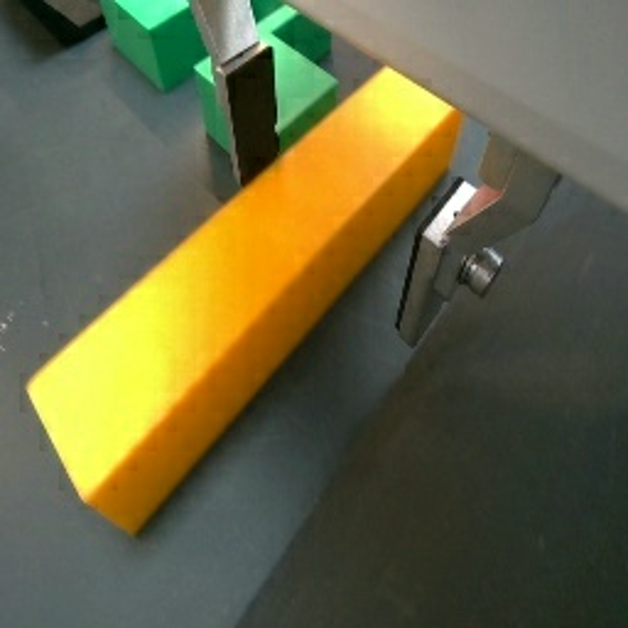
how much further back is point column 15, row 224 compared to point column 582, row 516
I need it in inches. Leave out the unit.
4.6
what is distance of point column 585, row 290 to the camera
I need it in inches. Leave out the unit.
4.6
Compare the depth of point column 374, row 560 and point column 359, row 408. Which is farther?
point column 359, row 408
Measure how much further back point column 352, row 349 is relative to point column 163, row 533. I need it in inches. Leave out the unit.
1.2
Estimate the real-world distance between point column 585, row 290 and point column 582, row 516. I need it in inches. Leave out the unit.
2.4
